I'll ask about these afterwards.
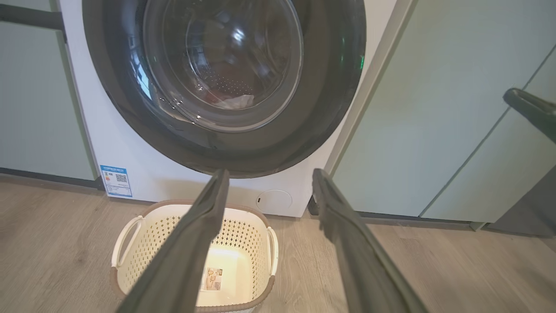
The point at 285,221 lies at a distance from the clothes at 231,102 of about 45 cm.
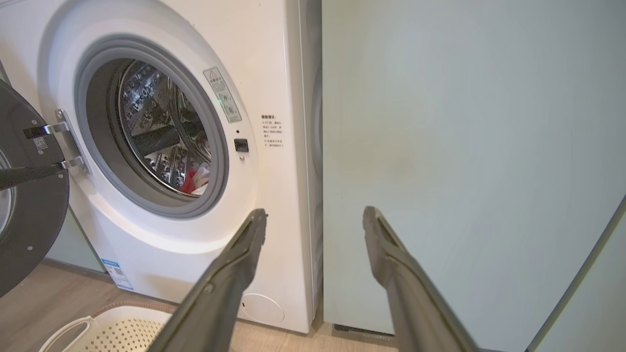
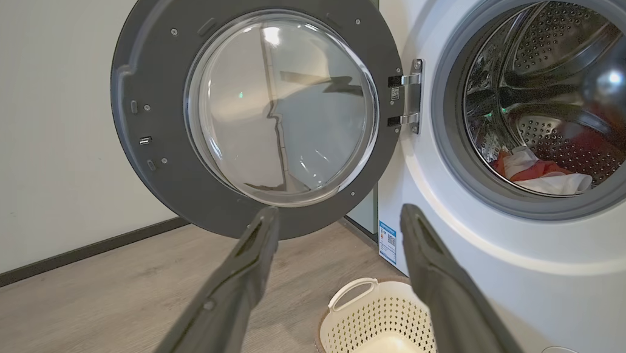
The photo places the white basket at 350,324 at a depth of 57 cm.
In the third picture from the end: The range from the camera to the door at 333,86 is 40 cm.
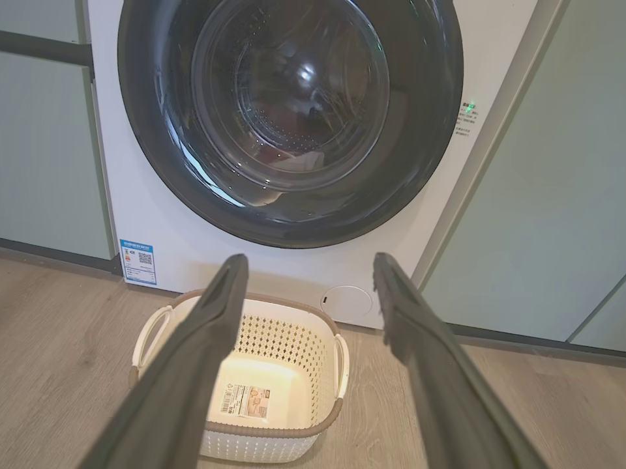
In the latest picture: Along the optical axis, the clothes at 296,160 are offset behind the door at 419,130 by 8 cm.
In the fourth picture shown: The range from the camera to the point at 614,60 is 42 cm.
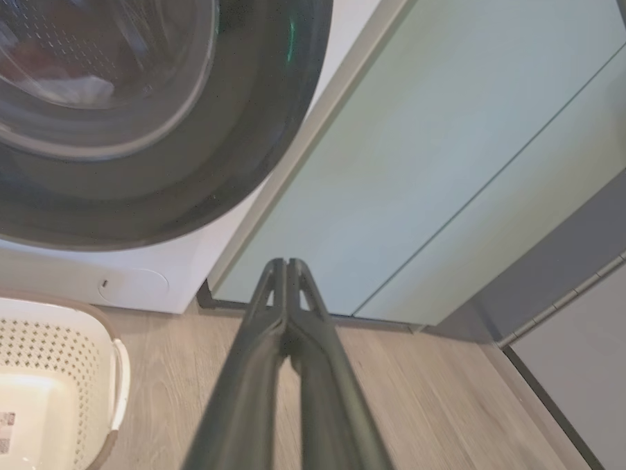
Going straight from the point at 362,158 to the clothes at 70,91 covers 40 cm.
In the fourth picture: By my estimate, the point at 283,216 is 56 cm from the camera.
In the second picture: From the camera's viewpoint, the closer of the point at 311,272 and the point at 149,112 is the point at 311,272.
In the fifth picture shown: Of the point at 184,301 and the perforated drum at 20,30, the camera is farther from the point at 184,301.
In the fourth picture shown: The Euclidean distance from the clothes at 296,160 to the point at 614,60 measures 50 cm.
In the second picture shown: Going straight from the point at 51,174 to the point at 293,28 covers 55 cm.
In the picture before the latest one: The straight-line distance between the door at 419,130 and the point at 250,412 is 54 cm.
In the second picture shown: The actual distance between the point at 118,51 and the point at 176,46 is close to 11 cm.
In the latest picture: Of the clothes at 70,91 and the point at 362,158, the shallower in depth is the clothes at 70,91.
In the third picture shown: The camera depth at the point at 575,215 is 38 cm.
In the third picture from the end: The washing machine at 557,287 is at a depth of 42 cm.
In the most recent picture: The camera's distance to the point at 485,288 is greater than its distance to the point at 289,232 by 44 cm.
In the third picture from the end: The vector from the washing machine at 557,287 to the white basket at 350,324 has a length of 36 cm.
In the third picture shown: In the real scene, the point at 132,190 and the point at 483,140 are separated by 114 cm, point to point.
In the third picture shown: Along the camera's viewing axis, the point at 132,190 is 108 cm out.
